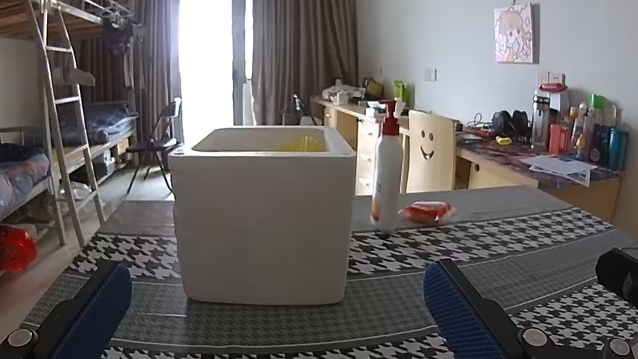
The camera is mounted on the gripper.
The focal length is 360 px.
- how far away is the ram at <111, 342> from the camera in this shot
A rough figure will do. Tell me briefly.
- No ram in view, so I can't say.
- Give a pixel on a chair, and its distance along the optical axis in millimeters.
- <432, 149>, 1311 mm
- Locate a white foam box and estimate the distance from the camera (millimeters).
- <263, 218>, 321 mm
